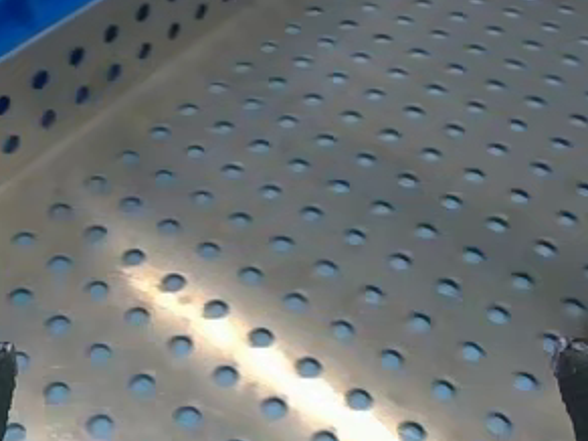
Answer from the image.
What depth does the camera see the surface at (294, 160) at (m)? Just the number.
0.281
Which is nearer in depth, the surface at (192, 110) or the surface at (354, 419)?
surface at (354, 419)
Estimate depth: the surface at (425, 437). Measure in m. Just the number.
0.213
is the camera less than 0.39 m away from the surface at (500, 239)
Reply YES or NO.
YES
